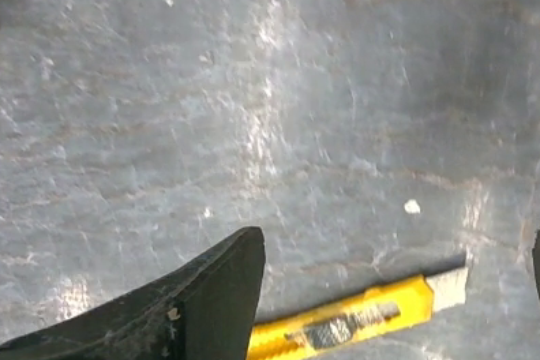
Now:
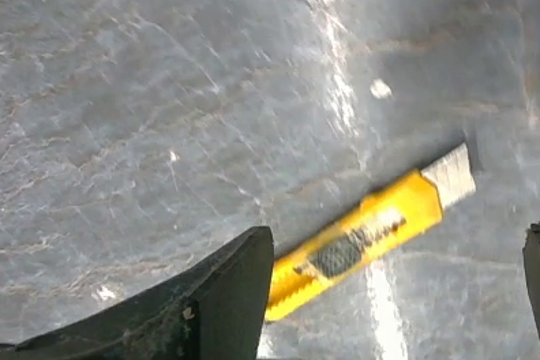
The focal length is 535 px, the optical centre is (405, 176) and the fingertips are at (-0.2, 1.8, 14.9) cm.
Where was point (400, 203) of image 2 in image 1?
[400, 299]
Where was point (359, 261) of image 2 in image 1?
[349, 339]
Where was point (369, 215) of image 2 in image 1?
[372, 303]
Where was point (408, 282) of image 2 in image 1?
out of view
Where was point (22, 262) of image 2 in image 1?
out of view
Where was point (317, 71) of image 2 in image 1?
[365, 180]
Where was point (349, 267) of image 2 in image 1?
[338, 343]
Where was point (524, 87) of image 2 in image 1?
[521, 234]
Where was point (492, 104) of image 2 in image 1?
[494, 240]
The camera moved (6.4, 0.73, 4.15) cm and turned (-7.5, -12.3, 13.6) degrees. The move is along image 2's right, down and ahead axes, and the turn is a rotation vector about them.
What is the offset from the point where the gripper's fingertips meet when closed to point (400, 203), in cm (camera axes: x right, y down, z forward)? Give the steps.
In image 1: (400, 299)
Lens distortion: small
Without the rotation = (400, 299) rotated by (7.5, 12.3, -13.6) degrees = (536, 214)
Disparity in x = 536 − 400 = 136 px
Pixels from centre = 536 − 405 = 131 px
Depth = (focal length × move right − pixels from centre × move ahead) / disparity = (535 × 6.4 − 131 × 4.15) / 136 = (3424 − 543.65) / 136 = 2880.35 / 136 = 21.2 cm
Right of the camera = (x − centre x) × depth / focal length = (400 − 405) × 21.2 / 535 = -0.2 cm
Down from the camera = (y − centre y) × depth / focal length = (203 − 176) × 21.2 / 535 = 1.1 cm
Offset = (right, down, depth) − fingertips = (-0.2, 1.1, 21.2) − (-0.2, 1.8, 14.9) = (0.0, -0.7, 6.3) cm
Is that point where the fingertips would close? no
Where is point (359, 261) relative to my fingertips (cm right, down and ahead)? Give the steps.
In image 1: (349, 339)
Lens distortion: small
Without the rotation = (349, 339) rotated by (7.5, 12.3, -13.6) degrees = (494, 261)
Disparity in x = 494 − 359 = 135 px
Pixels from centre = 494 − 405 = 89 px
Depth = (focal length × move right − pixels from centre × move ahead) / disparity = (535 × 6.4 − 89 × 4.15) / 135 = (3424 − 369.35) / 135 = 3054.65 / 135 = 22.6 cm
Right of the camera = (x − centre x) × depth / focal length = (359 − 405) × 22.6 / 535 = -1.9 cm
Down from the camera = (y − centre y) × depth / focal length = (261 − 176) × 22.6 / 535 = 3.6 cm
Offset = (right, down, depth) − fingertips = (-1.9, 3.6, 22.6) − (-0.2, 1.8, 14.9) = (-1.7, 1.8, 7.7) cm
Is that point where the fingertips would close? no
